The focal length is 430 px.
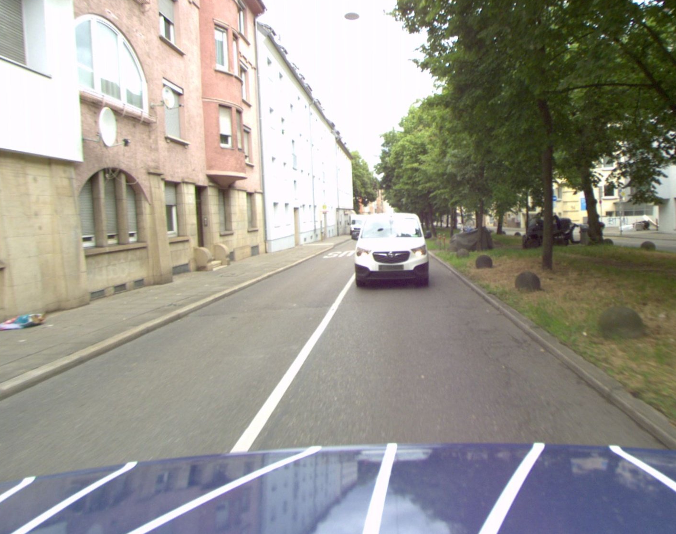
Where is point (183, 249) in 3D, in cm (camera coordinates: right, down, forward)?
(-515, -67, 1569)

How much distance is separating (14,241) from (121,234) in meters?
3.28

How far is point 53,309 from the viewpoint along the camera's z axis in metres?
9.25

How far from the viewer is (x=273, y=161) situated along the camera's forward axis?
26.5 metres

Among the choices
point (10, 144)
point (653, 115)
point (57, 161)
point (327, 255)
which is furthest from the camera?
point (327, 255)

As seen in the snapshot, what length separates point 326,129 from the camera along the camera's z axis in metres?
46.8

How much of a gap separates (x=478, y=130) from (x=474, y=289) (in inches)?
160

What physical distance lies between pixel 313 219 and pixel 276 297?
91.1 feet

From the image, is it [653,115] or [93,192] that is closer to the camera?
[93,192]

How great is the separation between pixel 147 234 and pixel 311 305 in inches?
242

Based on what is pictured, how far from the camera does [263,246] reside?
24.5 m

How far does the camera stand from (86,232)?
10.5m

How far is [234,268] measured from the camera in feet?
58.6

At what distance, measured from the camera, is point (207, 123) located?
1736 cm

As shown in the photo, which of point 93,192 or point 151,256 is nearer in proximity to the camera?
point 93,192

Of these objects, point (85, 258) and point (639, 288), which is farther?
point (85, 258)

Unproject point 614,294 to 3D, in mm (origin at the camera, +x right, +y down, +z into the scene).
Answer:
(4938, 497, 7242)

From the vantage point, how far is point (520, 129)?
7.60 metres

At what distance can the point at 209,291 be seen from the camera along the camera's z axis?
39.6ft

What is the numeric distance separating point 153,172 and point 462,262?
9.97 metres

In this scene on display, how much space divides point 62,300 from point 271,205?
16250mm

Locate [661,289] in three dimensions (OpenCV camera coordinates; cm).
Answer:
(584, 42, 721)

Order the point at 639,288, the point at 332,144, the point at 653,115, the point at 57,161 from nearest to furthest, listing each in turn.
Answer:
1. the point at 639,288
2. the point at 57,161
3. the point at 653,115
4. the point at 332,144
